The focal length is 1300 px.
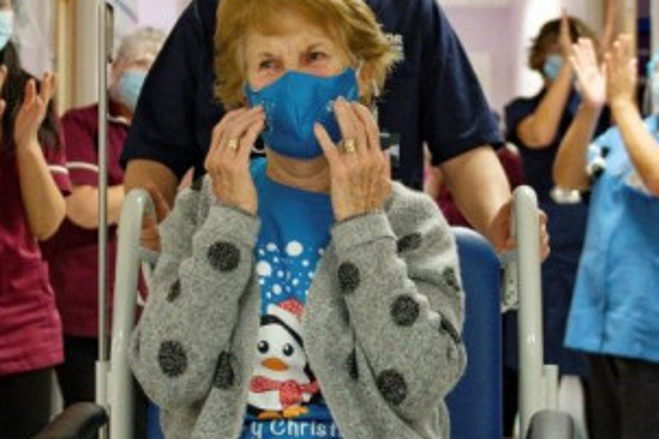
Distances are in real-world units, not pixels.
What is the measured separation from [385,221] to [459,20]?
352 inches

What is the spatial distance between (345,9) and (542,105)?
8.99 feet

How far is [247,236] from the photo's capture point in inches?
60.7

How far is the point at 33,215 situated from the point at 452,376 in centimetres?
140

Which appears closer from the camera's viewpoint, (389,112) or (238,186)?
(238,186)

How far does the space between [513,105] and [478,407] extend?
313 cm

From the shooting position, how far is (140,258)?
1739 mm

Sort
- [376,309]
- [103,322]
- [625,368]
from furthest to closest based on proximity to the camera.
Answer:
[625,368], [103,322], [376,309]

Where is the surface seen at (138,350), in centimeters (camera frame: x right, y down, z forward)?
(-23, 16, 156)

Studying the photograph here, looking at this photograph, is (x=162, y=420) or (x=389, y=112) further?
(x=389, y=112)

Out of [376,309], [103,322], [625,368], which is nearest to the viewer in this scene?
[376,309]

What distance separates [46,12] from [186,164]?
2.98 m

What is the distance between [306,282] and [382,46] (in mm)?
321

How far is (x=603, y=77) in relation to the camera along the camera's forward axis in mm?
3533

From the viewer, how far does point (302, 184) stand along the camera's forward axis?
5.42ft

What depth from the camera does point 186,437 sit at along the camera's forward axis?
1572mm

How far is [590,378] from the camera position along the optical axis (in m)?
3.84

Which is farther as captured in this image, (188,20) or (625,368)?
(625,368)

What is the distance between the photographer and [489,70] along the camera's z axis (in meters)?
10.1

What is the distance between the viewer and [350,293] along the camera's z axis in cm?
151

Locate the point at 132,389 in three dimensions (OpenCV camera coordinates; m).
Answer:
(-0.26, 0.22, 1.71)

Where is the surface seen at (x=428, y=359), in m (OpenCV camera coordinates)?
(0.11, 0.16, 1.50)

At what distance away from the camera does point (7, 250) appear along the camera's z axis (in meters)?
2.68
